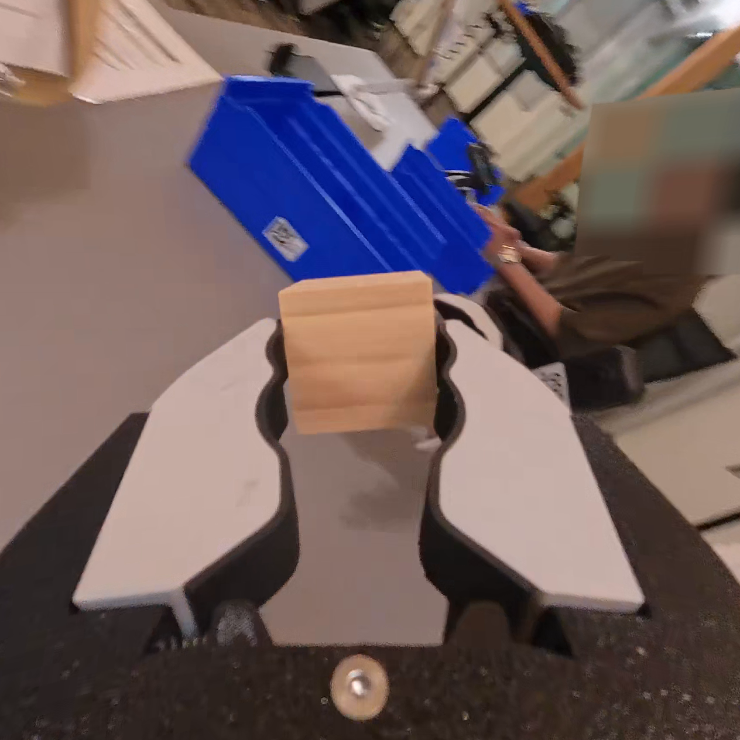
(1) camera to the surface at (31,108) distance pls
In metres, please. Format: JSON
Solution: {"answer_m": 0.391}
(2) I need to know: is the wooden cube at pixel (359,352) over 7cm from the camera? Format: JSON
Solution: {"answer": true}
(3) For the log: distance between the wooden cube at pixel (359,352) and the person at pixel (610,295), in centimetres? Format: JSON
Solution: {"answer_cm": 124.8}
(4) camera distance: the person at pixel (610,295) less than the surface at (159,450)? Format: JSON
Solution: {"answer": false}
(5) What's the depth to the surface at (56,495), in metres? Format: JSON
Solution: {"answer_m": 0.074}
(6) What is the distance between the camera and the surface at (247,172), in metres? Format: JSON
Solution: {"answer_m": 0.480}
